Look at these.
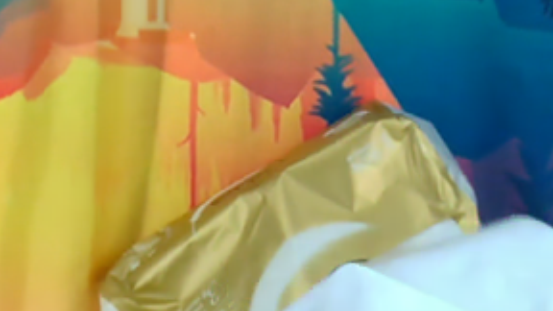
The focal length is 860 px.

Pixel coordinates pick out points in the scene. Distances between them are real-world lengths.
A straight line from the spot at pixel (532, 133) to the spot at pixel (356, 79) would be 0.076 meters long.
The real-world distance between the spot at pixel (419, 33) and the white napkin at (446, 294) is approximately 0.126 meters.
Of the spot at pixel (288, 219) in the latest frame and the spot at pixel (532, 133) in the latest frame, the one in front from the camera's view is the spot at pixel (288, 219) in the latest frame.
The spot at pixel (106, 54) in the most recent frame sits 0.342 meters from the camera.
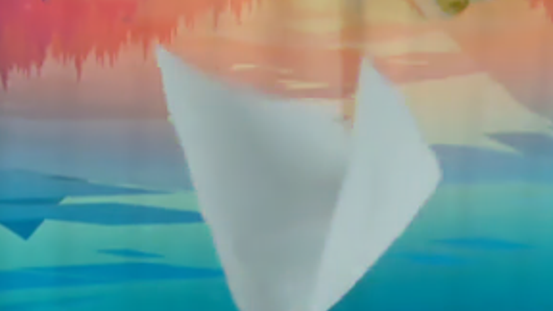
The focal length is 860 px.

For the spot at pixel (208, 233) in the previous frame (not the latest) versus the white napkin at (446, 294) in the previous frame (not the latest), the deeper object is the spot at pixel (208, 233) in the previous frame (not the latest).
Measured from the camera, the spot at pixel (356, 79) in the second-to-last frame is 0.350 meters away.
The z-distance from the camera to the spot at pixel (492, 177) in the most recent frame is 0.523 meters.
